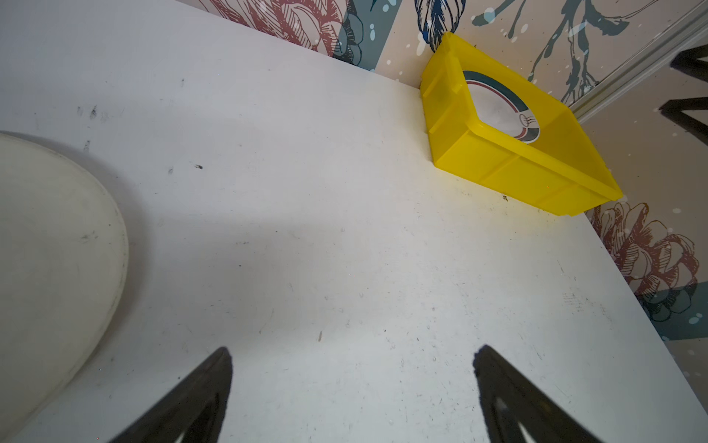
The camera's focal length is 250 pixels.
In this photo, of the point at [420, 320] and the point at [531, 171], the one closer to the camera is the point at [420, 320].
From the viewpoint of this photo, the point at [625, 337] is 17in away.
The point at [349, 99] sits 16in from the camera.
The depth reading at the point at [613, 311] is 18in.
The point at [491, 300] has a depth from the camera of 13in.
